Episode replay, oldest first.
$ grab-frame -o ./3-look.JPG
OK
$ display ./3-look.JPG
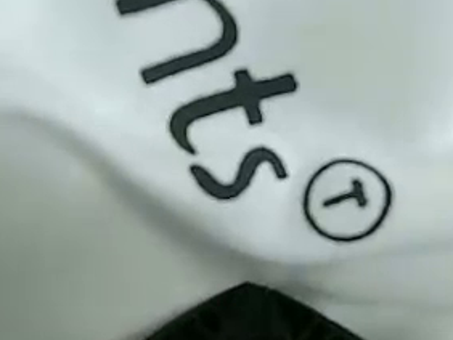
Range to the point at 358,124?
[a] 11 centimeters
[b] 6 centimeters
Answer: [a] 11 centimeters
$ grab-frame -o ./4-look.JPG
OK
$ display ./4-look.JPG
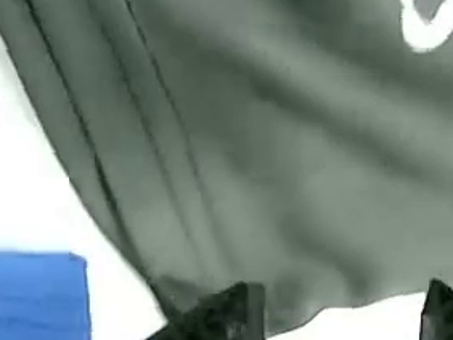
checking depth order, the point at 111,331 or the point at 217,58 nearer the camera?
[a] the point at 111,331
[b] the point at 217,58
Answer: [b] the point at 217,58
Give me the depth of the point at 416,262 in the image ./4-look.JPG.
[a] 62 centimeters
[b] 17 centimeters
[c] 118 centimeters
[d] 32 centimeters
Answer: [b] 17 centimeters
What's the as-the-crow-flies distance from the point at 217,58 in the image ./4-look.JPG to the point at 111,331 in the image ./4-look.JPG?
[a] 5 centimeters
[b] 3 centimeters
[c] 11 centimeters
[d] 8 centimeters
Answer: [d] 8 centimeters
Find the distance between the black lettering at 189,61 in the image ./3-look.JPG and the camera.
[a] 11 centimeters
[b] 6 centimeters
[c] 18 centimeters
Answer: [a] 11 centimeters
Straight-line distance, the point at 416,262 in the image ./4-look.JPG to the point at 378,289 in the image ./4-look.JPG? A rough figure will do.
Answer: 1 centimeter.
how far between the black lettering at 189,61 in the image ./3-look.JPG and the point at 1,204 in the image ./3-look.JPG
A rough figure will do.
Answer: 4 centimeters.
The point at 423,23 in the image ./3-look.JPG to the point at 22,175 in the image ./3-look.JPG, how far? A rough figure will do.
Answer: 6 centimeters.
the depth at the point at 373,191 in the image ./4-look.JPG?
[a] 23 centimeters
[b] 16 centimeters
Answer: [b] 16 centimeters
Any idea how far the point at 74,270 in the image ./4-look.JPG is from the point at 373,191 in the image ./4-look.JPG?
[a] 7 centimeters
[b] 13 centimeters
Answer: [a] 7 centimeters
